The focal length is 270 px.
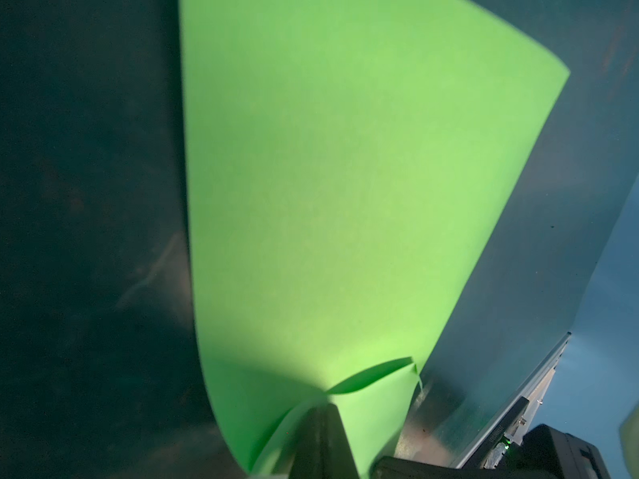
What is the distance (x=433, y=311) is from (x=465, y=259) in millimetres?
26

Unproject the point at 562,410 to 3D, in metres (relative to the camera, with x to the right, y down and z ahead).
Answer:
(0.478, 0.314, 0.505)

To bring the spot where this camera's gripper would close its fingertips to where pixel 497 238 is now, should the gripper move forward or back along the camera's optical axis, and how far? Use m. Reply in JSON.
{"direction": "forward", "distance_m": 0.036}

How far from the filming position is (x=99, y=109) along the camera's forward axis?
0.040m

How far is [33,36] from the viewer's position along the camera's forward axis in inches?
1.37

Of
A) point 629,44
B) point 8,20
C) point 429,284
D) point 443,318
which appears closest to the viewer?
point 8,20

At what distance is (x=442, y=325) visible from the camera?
13.0 centimetres

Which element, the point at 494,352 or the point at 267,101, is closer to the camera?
the point at 267,101

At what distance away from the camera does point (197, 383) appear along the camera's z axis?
2.47 inches

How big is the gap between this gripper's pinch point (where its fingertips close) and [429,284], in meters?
0.058

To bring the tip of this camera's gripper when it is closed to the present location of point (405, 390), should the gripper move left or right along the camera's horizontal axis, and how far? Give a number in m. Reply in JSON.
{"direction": "right", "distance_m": 0.041}

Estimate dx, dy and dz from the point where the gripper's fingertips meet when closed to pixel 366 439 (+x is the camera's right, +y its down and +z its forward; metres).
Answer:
(0.021, 0.032, 0.028)

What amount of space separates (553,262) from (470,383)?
125 millimetres

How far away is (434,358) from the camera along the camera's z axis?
0.141 meters

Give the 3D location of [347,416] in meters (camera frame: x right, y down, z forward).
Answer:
(0.011, 0.066, 0.105)

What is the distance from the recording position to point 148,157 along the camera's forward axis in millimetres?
45

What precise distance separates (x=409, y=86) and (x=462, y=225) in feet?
0.187

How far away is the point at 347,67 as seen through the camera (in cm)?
5.5

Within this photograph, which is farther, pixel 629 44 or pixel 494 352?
pixel 494 352

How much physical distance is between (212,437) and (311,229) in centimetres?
5.9

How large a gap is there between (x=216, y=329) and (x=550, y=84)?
144 mm

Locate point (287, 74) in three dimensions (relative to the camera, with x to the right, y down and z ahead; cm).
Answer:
(-0.6, -2.8, 5.1)

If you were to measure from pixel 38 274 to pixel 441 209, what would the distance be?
96 mm

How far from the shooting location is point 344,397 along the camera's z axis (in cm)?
9.9

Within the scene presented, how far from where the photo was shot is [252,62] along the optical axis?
0.048m

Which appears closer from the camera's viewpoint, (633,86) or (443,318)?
(443,318)

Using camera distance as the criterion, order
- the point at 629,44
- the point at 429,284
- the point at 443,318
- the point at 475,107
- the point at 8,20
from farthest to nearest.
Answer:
the point at 629,44 > the point at 443,318 > the point at 429,284 > the point at 475,107 > the point at 8,20
